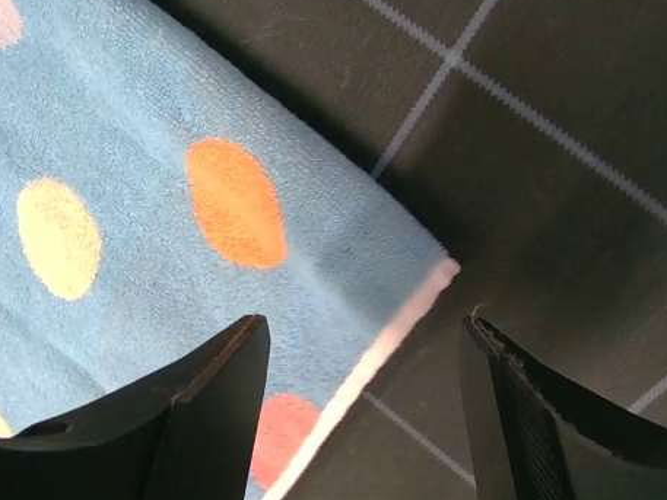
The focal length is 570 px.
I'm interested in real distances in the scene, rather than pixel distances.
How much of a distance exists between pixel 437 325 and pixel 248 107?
0.293 ft

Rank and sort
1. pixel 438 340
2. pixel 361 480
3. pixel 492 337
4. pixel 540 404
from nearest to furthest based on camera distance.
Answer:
pixel 540 404 → pixel 492 337 → pixel 438 340 → pixel 361 480

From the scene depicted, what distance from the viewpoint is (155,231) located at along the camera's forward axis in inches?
8.21

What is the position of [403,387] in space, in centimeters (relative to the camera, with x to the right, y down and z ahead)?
(2.4, 4.7, 19.5)

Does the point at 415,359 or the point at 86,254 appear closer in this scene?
the point at 415,359

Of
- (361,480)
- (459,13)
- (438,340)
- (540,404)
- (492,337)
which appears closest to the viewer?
(540,404)

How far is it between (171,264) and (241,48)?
80mm

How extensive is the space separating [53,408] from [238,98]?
0.583ft

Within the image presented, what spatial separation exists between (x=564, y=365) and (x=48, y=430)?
14.3 centimetres

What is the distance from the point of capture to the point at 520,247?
0.164m

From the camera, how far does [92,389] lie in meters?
0.250

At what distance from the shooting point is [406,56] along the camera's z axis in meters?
0.162

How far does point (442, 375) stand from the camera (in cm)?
18.7

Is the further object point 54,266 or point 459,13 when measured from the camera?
point 54,266

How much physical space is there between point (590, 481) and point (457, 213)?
11.4cm

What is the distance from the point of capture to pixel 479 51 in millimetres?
153

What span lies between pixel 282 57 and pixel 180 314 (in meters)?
0.100

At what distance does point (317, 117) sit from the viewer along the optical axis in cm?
17.8

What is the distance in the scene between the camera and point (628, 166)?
0.145 metres

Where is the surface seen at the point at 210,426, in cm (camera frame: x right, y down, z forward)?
(-2.1, 3.0, 9.8)

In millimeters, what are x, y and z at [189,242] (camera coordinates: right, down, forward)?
(-50, -2, 203)

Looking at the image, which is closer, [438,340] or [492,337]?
[492,337]

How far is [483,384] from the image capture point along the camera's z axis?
120 millimetres
